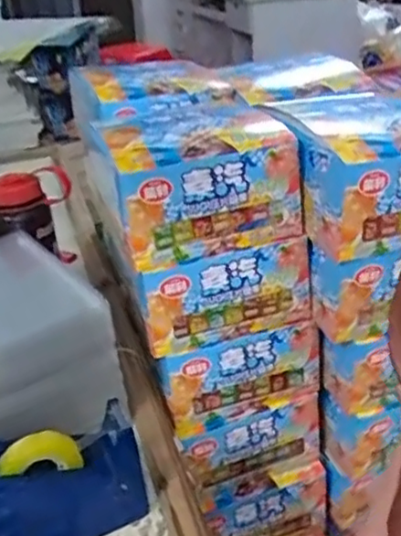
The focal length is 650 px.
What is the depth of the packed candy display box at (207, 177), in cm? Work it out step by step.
Opposite edges: (96, 188), (298, 155)
Real size ~ 18.8 cm
Size in the image = sqrt((298 - 96)**2 + (188 - 155)**2) = 205 px
Distance from the camera = focal length * real size / size in the image = 650 * 18.8 / 205 = 59.6 cm
